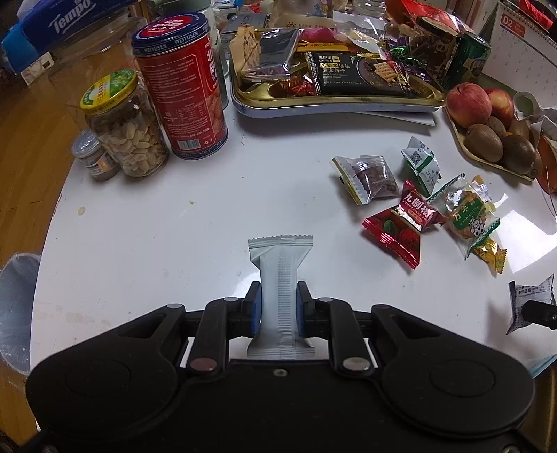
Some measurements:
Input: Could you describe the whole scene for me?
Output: A white table is seen from above, with a black two-fingered gripper at the bottom around a silver wrapped packet. Several small, colourful wrapped snacks lie to the right, near a container of fruit. Along the far side are a tray piled with packaged snacks, a red can and some jars, with a wooden floor visible on the left.
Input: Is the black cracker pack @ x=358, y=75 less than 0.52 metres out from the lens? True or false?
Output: true
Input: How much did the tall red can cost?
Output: Can't tell from the photo.
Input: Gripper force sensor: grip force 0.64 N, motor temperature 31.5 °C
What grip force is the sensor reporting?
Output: The sensor reports a grip force of 0.64 N.
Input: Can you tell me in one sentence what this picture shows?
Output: A black gripper is positioned at a silver-wrapped item on a white table, with snacks, jars, a red can and fruit around the far edge.
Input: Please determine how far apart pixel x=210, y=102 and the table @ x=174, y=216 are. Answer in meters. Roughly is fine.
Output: 0.13
